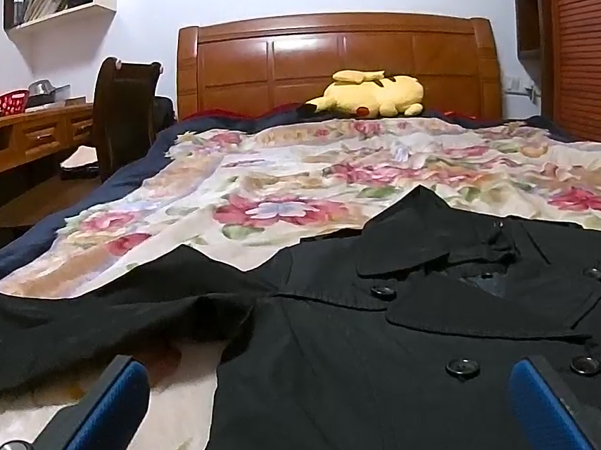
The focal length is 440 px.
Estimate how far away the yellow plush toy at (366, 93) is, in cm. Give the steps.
Physical span ≈ 36.2 cm
Edge pixels: (322, 93), (424, 95)
Span in pixels = √((424 − 322)² + (95 − 93)²) = 102 px
Distance from the camera = focal length × physical span / span in pixels = 440 × 36.2 / 102 = 156.2 cm
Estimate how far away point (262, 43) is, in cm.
155.2
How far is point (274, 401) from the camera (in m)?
0.228
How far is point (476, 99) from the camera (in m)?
1.660
